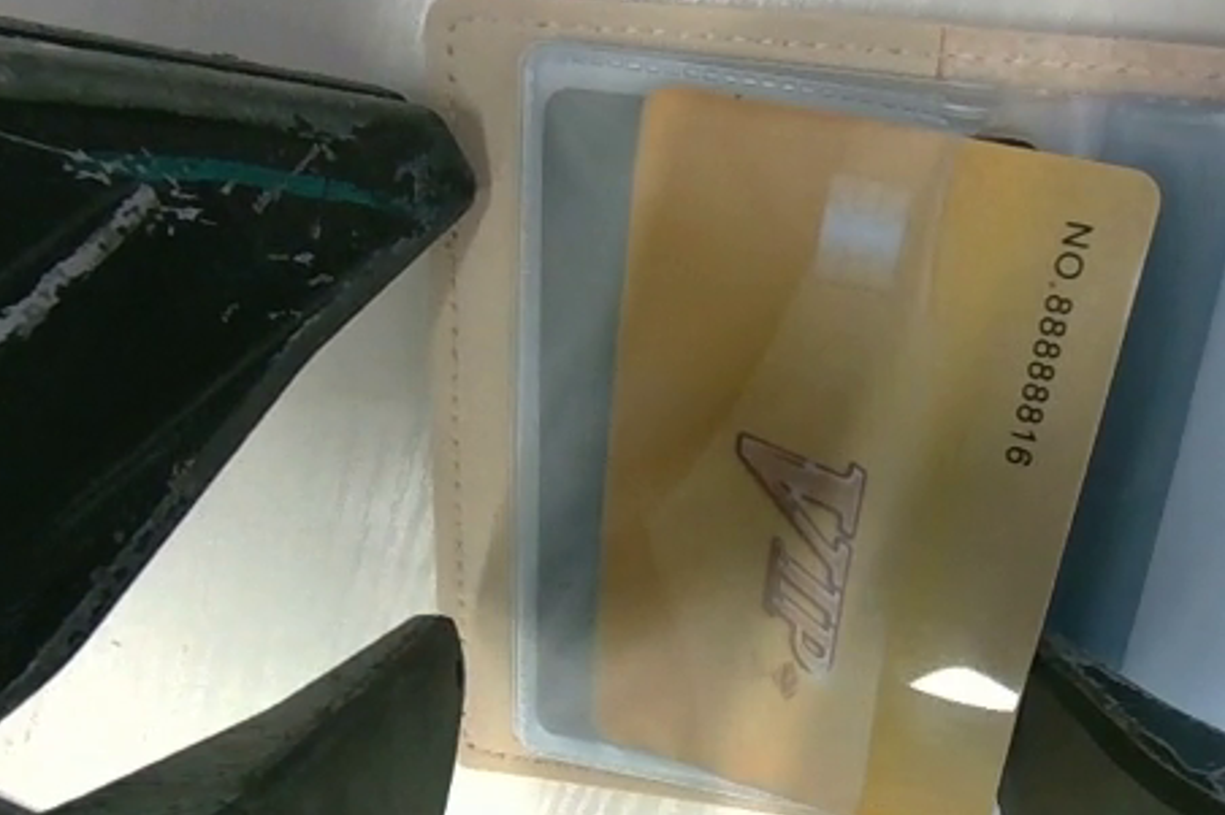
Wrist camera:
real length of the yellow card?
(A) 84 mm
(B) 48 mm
(A) 84 mm

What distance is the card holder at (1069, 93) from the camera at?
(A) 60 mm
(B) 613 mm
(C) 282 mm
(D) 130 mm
(D) 130 mm

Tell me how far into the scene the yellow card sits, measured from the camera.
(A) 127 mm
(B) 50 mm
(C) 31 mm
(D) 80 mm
(A) 127 mm

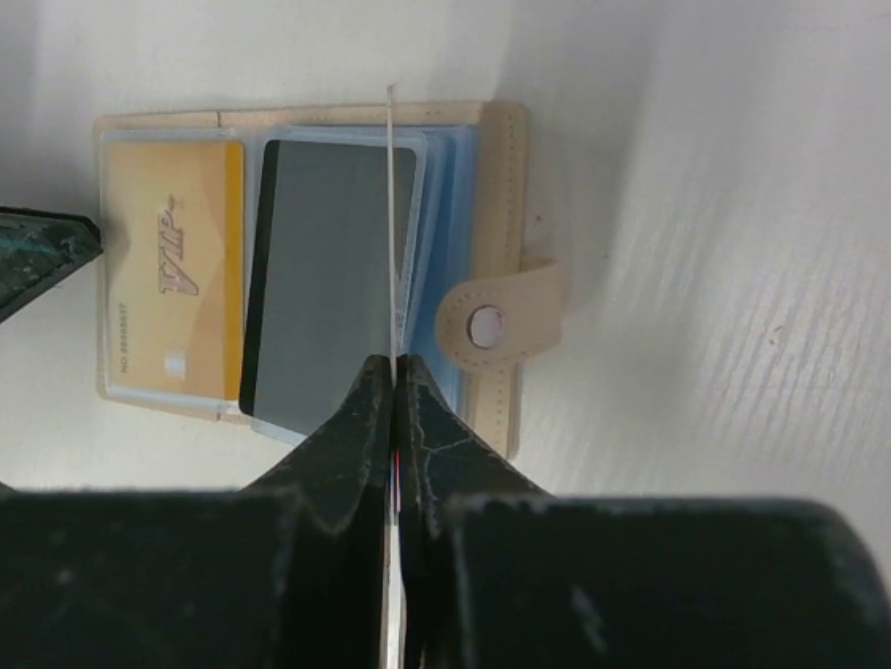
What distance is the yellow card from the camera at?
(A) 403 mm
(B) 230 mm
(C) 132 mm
(B) 230 mm

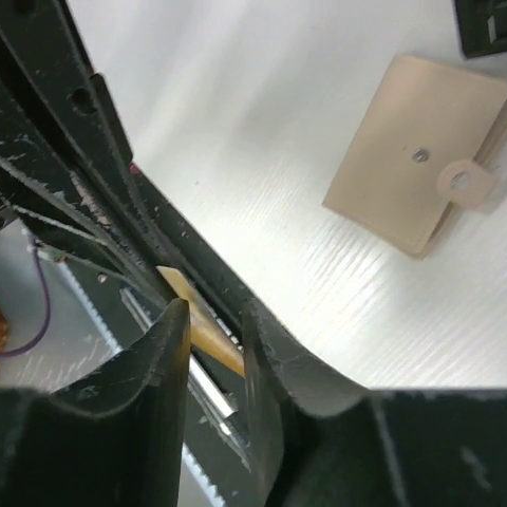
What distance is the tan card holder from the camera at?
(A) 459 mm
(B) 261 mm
(B) 261 mm

